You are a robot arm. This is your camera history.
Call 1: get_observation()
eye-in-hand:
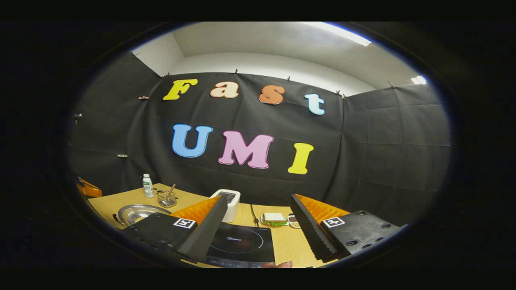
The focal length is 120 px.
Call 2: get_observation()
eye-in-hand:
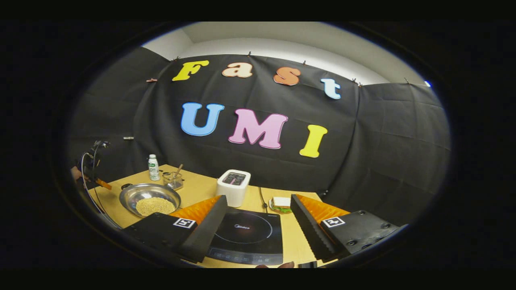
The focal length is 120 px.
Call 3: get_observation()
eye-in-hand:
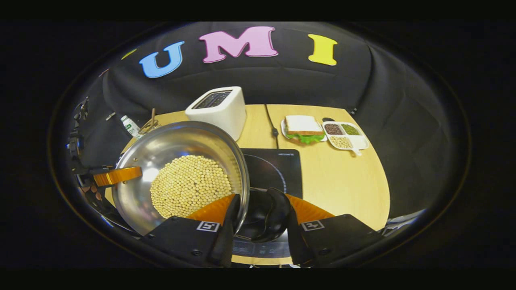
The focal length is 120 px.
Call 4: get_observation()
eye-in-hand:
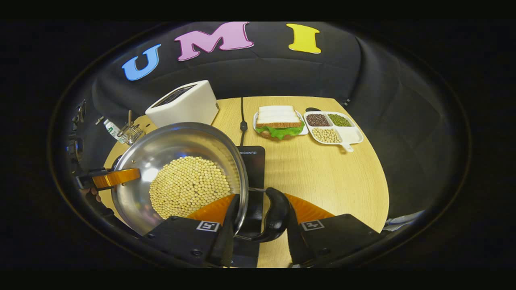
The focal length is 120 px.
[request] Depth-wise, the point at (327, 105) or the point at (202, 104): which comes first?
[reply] the point at (202, 104)
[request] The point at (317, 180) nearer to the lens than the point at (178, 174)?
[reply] no
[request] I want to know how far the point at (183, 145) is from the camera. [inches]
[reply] 7.6 inches
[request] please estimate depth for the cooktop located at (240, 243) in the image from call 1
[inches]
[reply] 12.1 inches
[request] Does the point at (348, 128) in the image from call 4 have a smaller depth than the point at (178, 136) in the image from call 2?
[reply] yes
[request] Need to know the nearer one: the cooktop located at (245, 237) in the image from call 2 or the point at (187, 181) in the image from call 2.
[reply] the cooktop located at (245, 237) in the image from call 2
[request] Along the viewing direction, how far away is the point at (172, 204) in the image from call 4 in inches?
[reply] 5.8 inches
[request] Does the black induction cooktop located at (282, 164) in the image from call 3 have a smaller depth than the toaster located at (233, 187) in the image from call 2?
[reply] yes
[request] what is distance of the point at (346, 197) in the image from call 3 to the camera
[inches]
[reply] 8.4 inches
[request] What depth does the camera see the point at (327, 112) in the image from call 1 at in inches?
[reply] 32.0 inches
